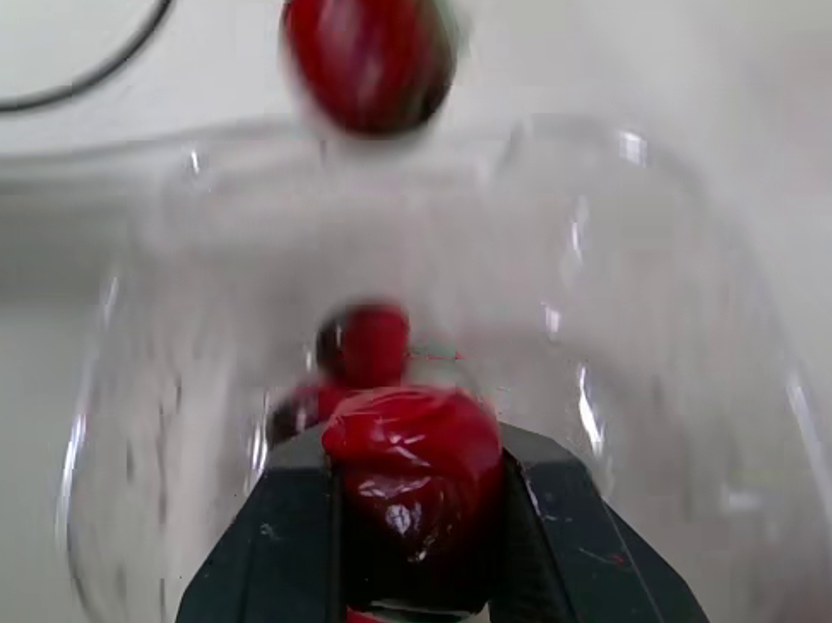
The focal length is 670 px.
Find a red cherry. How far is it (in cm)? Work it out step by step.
Position in the image: (363, 339)
Endpoints: (317, 344), (406, 344)
Size in the image = 406 - 317 = 89 px
Real size ≈ 3.0 cm
Distance = focal length * real size / size in the image = 670 * 3.0 / 89 = 22.6 cm
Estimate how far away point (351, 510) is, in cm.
7.8
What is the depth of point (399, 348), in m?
0.219
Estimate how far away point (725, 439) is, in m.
0.209
